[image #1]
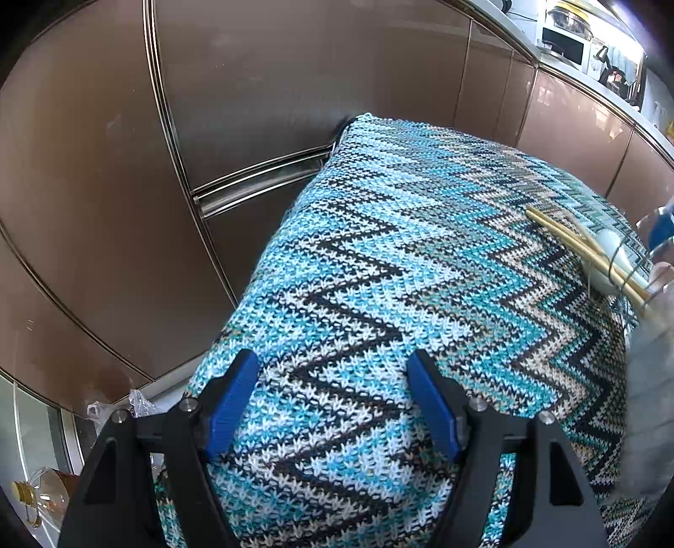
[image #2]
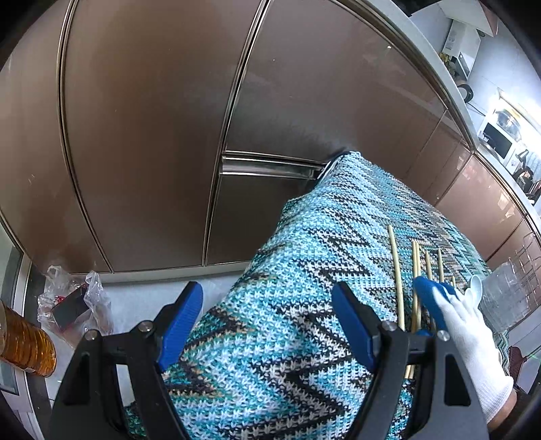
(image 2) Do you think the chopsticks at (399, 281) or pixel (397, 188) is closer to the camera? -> the chopsticks at (399, 281)
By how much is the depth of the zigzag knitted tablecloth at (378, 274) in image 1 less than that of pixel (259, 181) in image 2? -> 226mm
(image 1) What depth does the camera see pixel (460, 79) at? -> ~378mm
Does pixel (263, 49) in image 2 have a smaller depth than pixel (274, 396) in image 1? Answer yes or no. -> no
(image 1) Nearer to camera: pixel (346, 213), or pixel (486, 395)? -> pixel (486, 395)
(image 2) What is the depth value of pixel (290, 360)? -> ~106mm
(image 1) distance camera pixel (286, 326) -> ~126mm
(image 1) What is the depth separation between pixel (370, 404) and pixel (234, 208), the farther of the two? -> ~218mm
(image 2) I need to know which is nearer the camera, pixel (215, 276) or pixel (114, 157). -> pixel (114, 157)
